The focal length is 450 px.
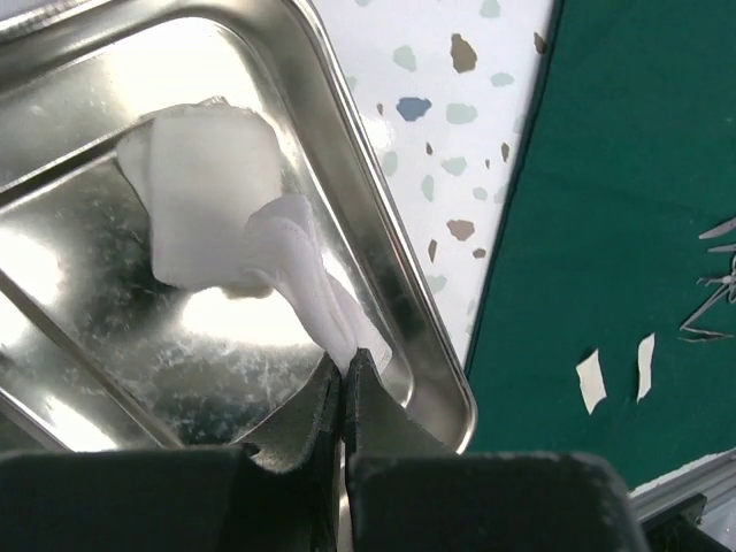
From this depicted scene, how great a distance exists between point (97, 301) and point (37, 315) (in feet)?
0.06

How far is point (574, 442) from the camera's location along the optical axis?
38.5 centimetres

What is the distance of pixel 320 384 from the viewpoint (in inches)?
4.28

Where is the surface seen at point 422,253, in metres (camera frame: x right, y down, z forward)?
(0.025, -0.014, 0.241)

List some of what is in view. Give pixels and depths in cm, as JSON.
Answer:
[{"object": "drape", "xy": [621, 173], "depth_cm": 31.1}, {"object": "table", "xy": [460, 104], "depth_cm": 22.6}, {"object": "white gauze", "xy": [219, 196], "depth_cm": 14.7}, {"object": "tray", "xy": [385, 247], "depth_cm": 18.8}]

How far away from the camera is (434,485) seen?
0.03 m

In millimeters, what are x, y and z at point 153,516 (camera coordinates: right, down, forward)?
(-15, 16, 31)

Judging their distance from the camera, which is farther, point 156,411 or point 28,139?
point 156,411

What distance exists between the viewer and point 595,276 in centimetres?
32.9

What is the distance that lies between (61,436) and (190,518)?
18.3 centimetres

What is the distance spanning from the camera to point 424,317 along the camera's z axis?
0.649 ft

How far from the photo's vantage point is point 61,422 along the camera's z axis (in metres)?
0.17

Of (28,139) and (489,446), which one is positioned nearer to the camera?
(28,139)

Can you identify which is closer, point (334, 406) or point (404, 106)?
point (334, 406)

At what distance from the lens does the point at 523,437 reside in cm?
34.1

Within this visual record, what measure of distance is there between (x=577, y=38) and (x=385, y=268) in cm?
17.8

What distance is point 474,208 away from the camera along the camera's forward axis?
0.825ft

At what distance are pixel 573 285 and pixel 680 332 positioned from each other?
20.8cm
